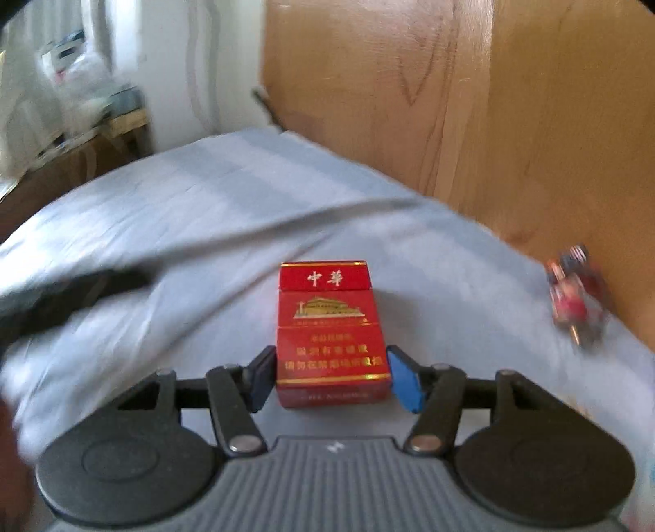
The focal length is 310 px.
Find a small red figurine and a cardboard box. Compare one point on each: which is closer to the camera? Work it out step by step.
Small red figurine: at (578, 292), depth ≈ 17.9 cm
Cardboard box: at (330, 342), depth ≈ 12.4 cm
Depths: 12.4 < 17.9
Answer: cardboard box
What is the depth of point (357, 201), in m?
0.283
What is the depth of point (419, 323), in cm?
18.4
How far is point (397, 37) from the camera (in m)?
0.224
